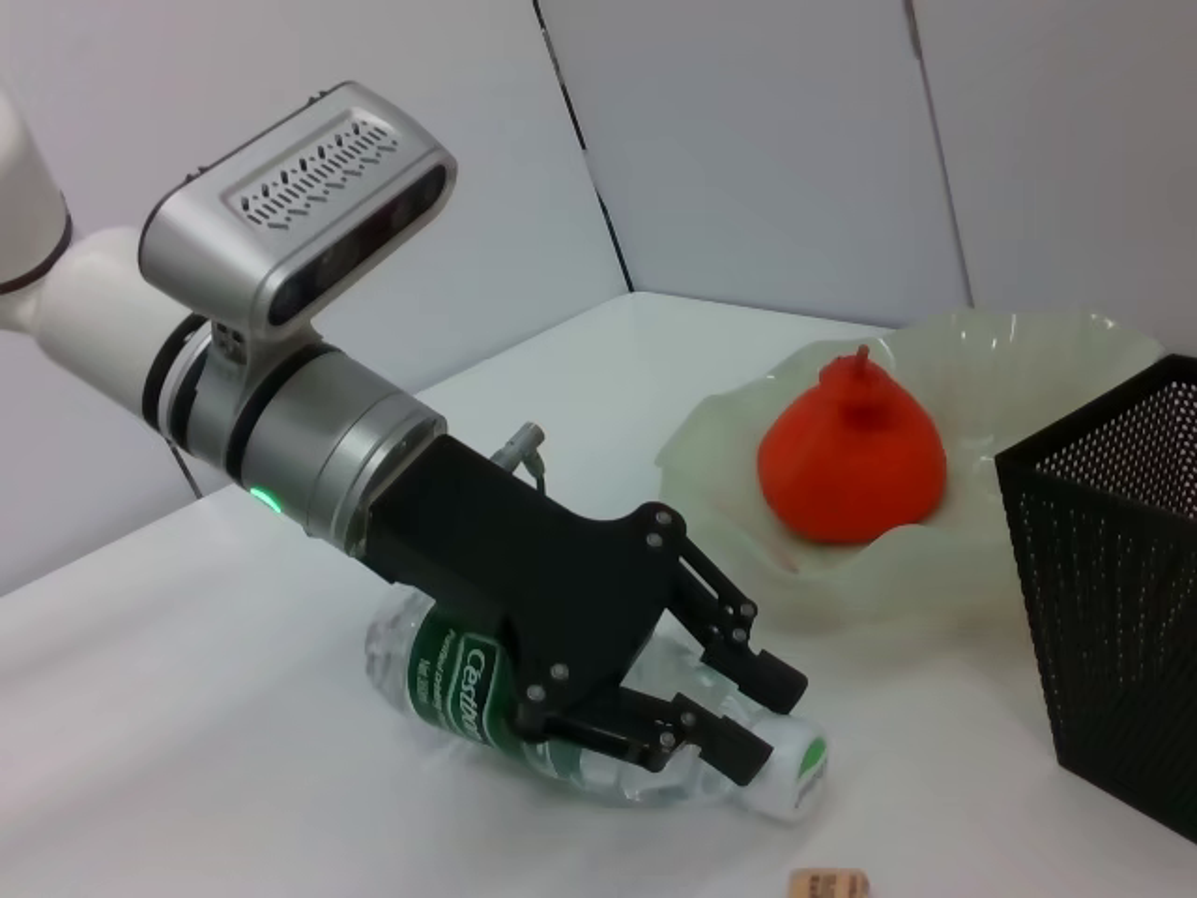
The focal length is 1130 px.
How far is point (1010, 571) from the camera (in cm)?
44.8
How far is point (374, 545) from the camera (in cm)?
33.7
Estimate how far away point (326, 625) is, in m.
0.609
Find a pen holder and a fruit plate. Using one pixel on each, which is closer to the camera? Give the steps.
Pen holder: at (1119, 552), depth ≈ 28.7 cm
Fruit plate: at (995, 375), depth ≈ 55.7 cm
Comparison: 28.7 < 55.7
Closer: pen holder
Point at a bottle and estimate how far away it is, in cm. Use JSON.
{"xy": [442, 674], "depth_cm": 40.5}
